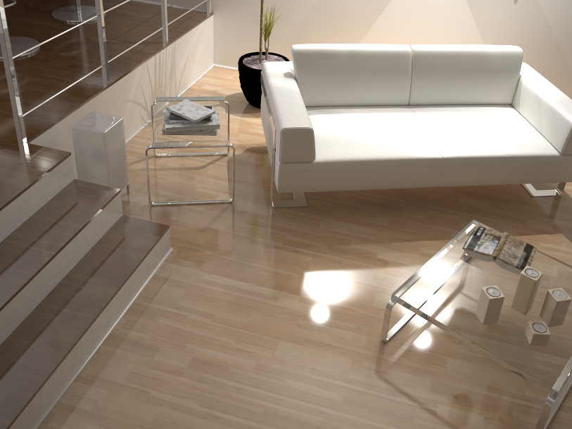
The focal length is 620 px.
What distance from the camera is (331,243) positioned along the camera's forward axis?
323 centimetres

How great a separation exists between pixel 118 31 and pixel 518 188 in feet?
9.65

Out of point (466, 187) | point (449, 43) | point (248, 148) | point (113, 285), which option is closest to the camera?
point (113, 285)

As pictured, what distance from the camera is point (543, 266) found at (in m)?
2.76

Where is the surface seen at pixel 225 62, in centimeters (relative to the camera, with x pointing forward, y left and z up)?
(504, 51, 126)

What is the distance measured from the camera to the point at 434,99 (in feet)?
12.2

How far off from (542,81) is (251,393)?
257 centimetres

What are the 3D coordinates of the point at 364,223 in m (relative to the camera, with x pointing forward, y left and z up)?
(3.38, -0.43, -0.05)

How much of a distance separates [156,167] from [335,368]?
69.8 inches

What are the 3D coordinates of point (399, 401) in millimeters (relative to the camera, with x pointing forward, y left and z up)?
(2466, -438, -714)

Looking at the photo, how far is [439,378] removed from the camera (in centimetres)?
256

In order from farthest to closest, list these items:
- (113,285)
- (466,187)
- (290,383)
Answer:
(466,187), (113,285), (290,383)

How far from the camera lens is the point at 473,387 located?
253 centimetres

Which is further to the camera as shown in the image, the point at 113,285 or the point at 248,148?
the point at 248,148

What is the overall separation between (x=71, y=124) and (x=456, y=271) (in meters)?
2.14

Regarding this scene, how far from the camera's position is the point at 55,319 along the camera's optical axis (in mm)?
2524

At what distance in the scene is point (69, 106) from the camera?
11.0 feet

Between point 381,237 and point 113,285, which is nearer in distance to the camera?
point 113,285

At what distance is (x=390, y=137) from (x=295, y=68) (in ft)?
2.28

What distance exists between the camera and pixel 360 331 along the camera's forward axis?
9.01 ft

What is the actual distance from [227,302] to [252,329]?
0.64ft

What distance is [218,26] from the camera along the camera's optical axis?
16.0 feet
